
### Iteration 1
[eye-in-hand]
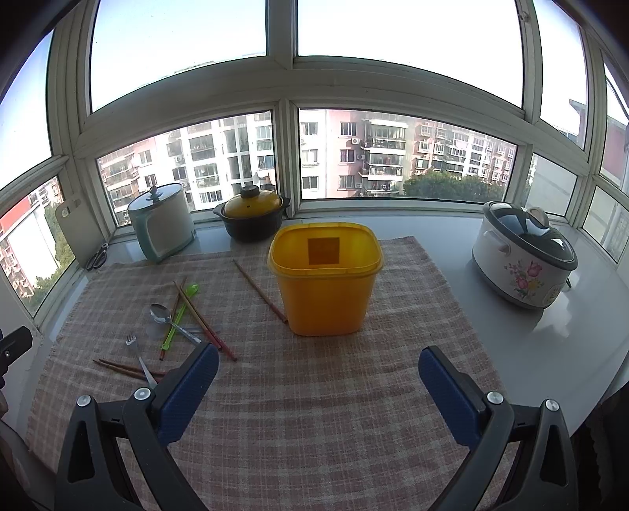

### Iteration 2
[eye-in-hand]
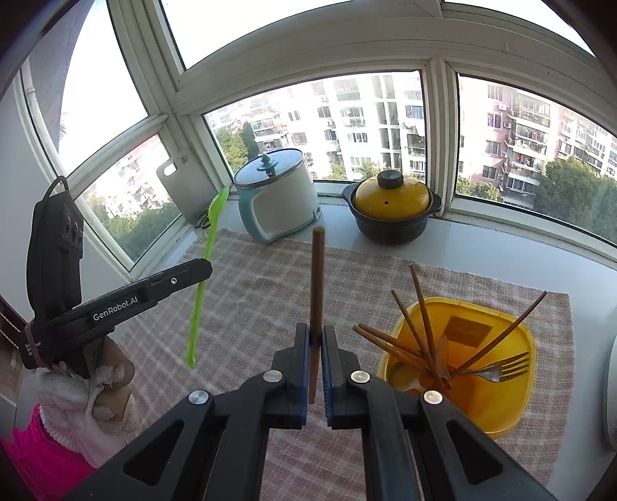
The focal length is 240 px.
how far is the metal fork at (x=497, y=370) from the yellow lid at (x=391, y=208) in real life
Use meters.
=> Looks like 0.30 m.
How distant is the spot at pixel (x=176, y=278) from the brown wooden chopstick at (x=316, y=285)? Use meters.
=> Looks like 0.12 m.
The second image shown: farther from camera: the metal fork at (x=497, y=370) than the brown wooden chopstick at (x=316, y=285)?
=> Yes
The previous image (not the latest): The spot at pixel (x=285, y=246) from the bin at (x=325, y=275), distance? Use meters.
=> 0.11 m
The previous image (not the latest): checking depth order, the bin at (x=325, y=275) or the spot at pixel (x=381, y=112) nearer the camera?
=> That would be the bin at (x=325, y=275).
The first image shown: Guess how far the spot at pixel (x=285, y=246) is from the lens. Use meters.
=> About 0.35 m.
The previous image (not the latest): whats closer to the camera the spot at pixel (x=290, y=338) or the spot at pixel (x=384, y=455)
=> The spot at pixel (x=384, y=455), by the look of it.
